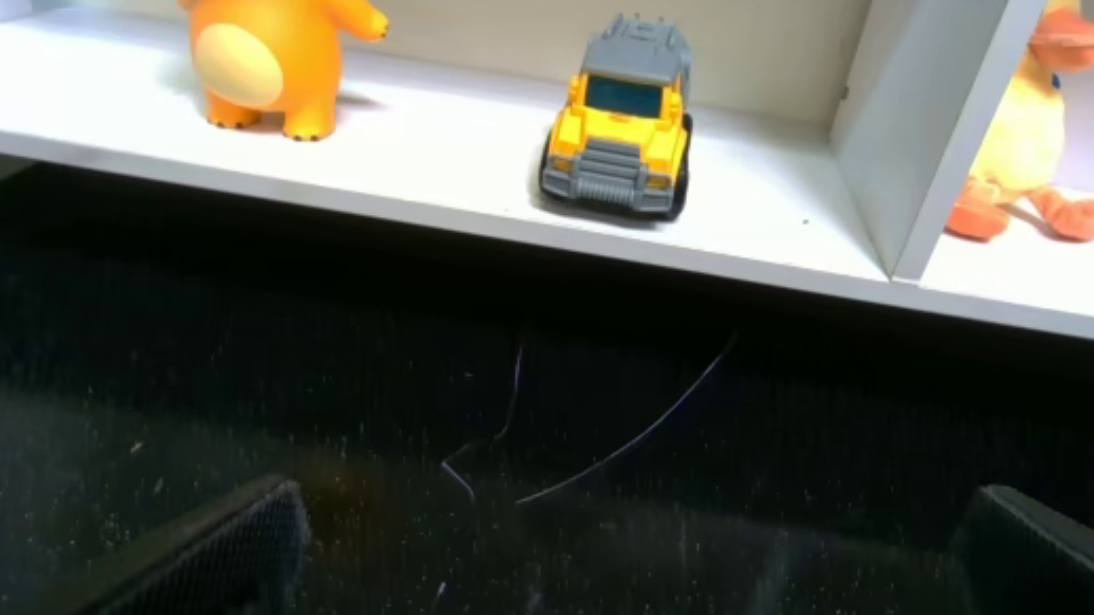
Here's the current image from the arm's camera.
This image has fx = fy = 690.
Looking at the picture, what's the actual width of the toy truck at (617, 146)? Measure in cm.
5.5cm.
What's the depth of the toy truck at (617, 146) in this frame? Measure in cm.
27.8cm.
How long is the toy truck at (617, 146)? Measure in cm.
8.3cm.
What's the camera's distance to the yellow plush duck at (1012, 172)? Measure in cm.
33.3cm.
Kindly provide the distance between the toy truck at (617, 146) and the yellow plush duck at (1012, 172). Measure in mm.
203mm.
